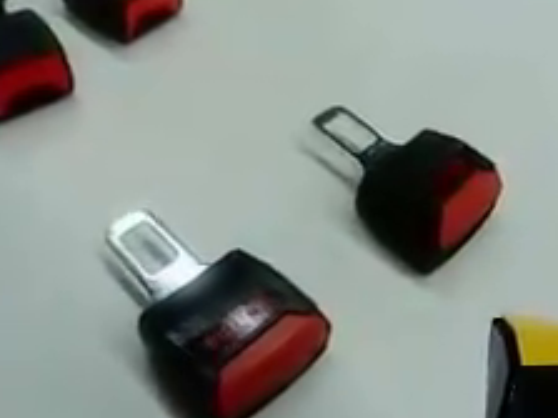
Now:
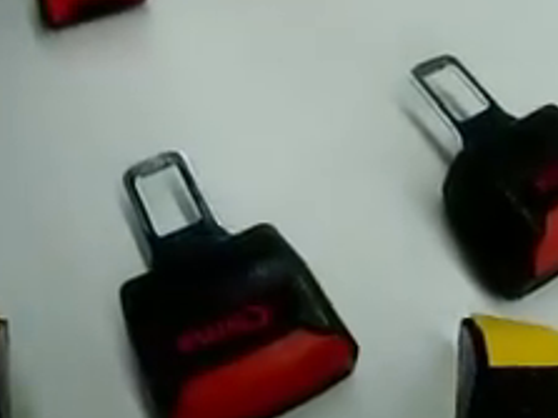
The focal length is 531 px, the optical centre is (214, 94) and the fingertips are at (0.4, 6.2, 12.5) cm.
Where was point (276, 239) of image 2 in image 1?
[247, 258]
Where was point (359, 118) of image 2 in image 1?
[272, 165]
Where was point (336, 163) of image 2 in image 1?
[266, 200]
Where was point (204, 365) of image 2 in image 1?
[228, 355]
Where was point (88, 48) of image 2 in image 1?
[32, 137]
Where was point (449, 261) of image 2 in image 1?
[371, 255]
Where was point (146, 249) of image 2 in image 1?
[133, 290]
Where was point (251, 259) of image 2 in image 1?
[234, 275]
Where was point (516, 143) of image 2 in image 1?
[406, 160]
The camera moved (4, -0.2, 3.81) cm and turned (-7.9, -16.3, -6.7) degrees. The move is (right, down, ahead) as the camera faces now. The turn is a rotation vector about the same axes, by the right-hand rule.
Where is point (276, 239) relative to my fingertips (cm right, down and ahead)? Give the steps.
In image 1: (247, 258)
Lens distortion: small
Corrected for the turn = (247, 258) rotated by (7.9, 16.3, 6.7) degrees = (386, 199)
Parallax in x = 386 - 276 = 110 px
Pixels from centre = 386 - 214 = 172 px
Depth = (focal length · move right - pixels from centre · move ahead) / parallax = (531 · 4 - 172 · 3.81) / 110 = (2124 - 655.32) / 110 = 1468.68 / 110 = 13.4 cm
Right of the camera = (x - centre x) · depth / focal length = (276 - 214) · 13.4 / 531 = 1.6 cm
Down from the camera = (y - centre y) · depth / focal length = (239 - 94) · 13.4 / 531 = 3.7 cm
Offset = (right, down, depth) - fingertips = (1.6, 3.7, 13.4) - (0.4, 6.2, 12.5) = (1.2, -2.5, 0.9) cm
Between the fingers? no
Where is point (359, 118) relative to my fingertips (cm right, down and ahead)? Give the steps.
In image 1: (272, 165)
Lens distortion: small
Corrected for the turn = (272, 165) rotated by (7.9, 16.3, 6.7) degrees = (428, 109)
Parallax in x = 428 - 359 = 69 px
Pixels from centre = 428 - 214 = 214 px
Depth = (focal length · move right - pixels from centre · move ahead) / parallax = (531 · 4 - 214 · 3.81) / 69 = (2124 - 815.34) / 69 = 1308.66 / 69 = 19.0 cm
Right of the camera = (x - centre x) · depth / focal length = (359 - 214) · 19.0 / 531 = 5.2 cm
Down from the camera = (y - centre y) · depth / focal length = (118 - 94) · 19.0 / 531 = 0.9 cm
Offset = (right, down, depth) - fingertips = (5.2, 0.9, 19.0) - (0.4, 6.2, 12.5) = (4.8, -5.3, 6.5) cm
Between the fingers? no
